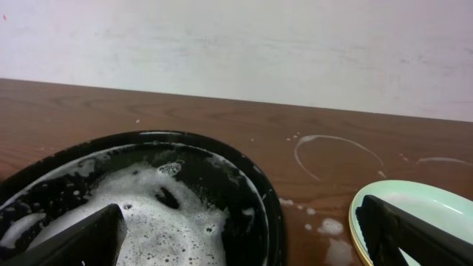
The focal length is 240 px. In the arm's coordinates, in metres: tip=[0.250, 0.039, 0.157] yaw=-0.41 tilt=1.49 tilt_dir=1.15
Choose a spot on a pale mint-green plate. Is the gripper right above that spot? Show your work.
Pale mint-green plate: pixel (444, 209)
Where the gripper would land: below the image
Gap right in the image: about 0.285 m
Gap up in the image: about 0.161 m
Image right, in the arm's axes = (cos(yaw), sin(yaw)) = (cos(-0.41), sin(-0.41)) = (0.917, -0.399)
Image up, in the arm's axes = (-sin(yaw), cos(yaw)) = (0.399, 0.917)
Move = gap right * image right + gap up * image up = 0.285 * (0.917, -0.399) + 0.161 * (0.399, 0.917) = (0.326, 0.034) m
Goal = tip + move = (0.250, 0.039) + (0.326, 0.034) = (0.576, 0.073) m
Distance to move = sqrt(0.326^2 + 0.034^2) = 0.328 m
Lined up (within 0.02 m)? 0.328 >= 0.02, so no
